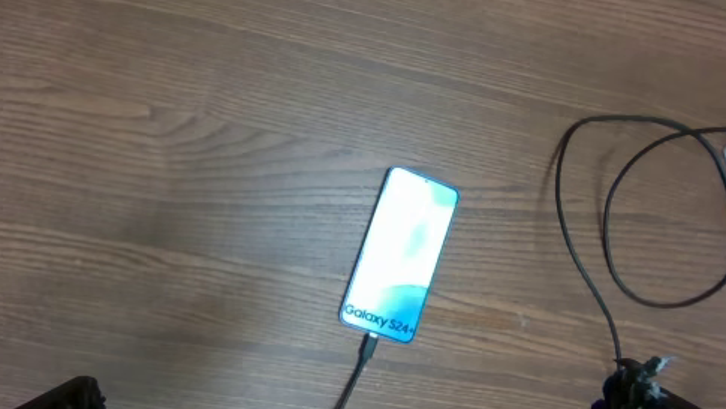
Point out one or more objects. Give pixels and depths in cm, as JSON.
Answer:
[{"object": "phone", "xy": [400, 255], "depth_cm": 46.4}]

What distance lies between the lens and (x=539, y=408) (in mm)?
493

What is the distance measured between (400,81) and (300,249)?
0.193m

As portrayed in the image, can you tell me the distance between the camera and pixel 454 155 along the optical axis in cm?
49.7

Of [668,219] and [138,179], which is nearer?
[138,179]

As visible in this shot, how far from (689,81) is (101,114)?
0.623m

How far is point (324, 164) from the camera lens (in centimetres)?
46.3

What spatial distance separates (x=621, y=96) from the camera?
551 millimetres

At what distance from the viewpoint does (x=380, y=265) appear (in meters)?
0.459

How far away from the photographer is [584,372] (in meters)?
0.509

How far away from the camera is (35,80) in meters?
0.409

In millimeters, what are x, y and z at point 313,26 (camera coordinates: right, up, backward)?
(-48, 170, -474)

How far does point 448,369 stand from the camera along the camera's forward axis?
47.4 cm

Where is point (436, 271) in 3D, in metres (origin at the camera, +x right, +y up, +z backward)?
(0.071, -0.066, -0.476)

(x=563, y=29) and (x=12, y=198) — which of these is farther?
(x=563, y=29)

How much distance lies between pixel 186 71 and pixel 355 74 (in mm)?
158

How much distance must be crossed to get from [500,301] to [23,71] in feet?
1.601
